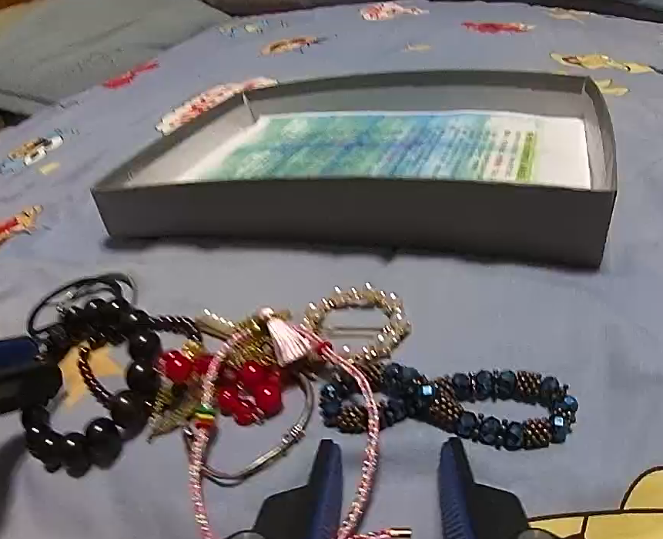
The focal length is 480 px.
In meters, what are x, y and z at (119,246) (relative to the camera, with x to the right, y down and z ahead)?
(-0.136, -0.019, 0.284)

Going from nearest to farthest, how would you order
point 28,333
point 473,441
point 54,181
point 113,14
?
point 473,441
point 28,333
point 54,181
point 113,14

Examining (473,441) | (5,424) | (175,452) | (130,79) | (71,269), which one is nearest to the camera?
(473,441)

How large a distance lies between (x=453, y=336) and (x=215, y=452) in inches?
3.48

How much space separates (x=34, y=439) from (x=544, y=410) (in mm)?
189

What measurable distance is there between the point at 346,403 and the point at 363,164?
0.618 ft

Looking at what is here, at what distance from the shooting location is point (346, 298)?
18.2cm

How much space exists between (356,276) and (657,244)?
137 mm

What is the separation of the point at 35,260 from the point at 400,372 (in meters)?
0.277

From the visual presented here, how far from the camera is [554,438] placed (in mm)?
116

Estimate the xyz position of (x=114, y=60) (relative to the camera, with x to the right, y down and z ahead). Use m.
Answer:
(-0.454, -0.443, 0.842)

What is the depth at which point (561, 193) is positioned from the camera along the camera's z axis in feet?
0.523

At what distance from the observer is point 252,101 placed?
1.349 feet

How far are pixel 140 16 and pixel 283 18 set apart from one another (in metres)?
0.381

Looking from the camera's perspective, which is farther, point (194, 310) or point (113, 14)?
point (113, 14)

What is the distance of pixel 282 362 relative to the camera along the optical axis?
153 millimetres

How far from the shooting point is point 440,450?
118mm

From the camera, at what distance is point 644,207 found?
203 millimetres

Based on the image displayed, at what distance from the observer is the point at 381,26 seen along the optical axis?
30.18 inches

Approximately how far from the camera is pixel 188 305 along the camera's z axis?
210mm

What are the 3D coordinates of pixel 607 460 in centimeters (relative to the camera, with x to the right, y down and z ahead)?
(7.6, 5.1, 10.7)

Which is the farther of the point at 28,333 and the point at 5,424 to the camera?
the point at 28,333

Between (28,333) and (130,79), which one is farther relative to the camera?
(130,79)
